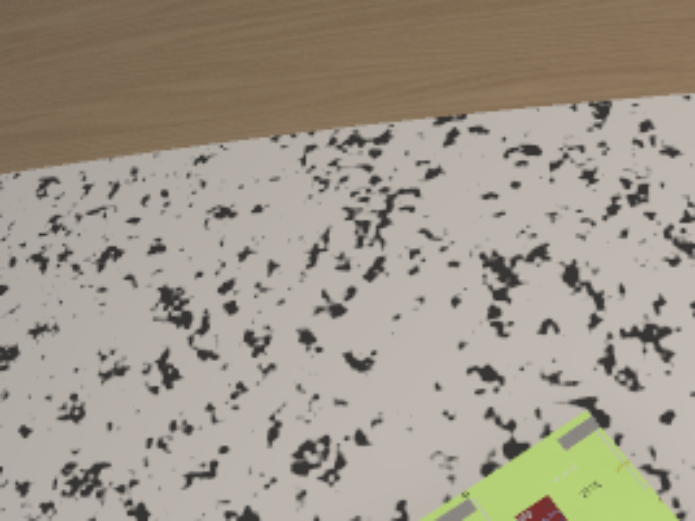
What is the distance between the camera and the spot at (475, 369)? That's 0.4 m.
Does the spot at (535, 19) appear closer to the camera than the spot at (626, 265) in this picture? No
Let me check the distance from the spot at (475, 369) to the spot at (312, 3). My estimate is 1.4 m.
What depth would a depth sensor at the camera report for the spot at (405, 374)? It's roughly 0.4 m from the lens.
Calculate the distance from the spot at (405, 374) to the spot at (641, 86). Roughly 1.1 m.
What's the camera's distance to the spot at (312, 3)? Depth: 1.7 m.
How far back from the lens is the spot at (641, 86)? 1.3 m, roughly.
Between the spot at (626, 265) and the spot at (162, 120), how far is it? Looks like 1.3 m.
